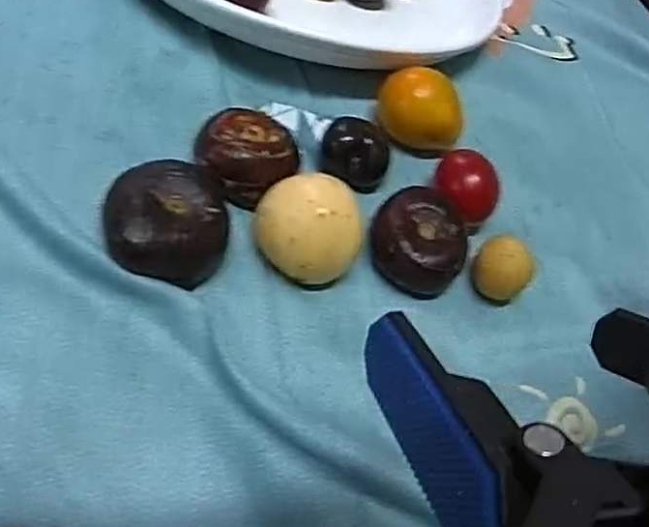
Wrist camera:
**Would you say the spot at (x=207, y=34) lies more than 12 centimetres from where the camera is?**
yes

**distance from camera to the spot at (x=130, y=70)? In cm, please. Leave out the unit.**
24.6

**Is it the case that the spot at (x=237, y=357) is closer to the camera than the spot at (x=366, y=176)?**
yes

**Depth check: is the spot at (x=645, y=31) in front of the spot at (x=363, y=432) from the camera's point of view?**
no

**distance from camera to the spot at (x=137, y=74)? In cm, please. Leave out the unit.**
24.6

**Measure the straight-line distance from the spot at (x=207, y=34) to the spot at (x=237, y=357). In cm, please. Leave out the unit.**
16.5

